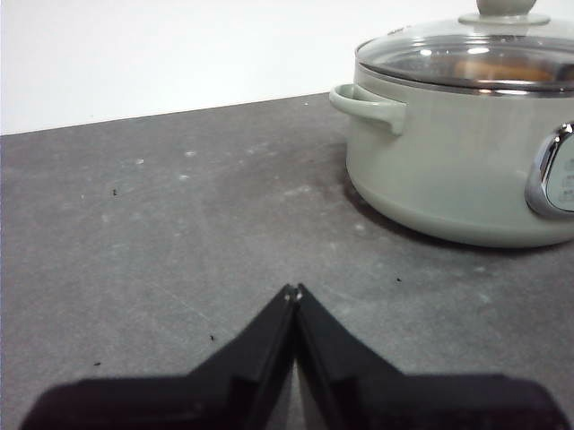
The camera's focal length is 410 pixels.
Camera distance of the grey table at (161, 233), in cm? 38.3
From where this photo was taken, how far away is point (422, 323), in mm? 277
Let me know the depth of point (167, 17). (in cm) 64.0
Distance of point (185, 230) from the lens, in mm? 386
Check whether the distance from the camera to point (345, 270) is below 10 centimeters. No.
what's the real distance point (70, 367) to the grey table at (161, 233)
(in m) 0.149
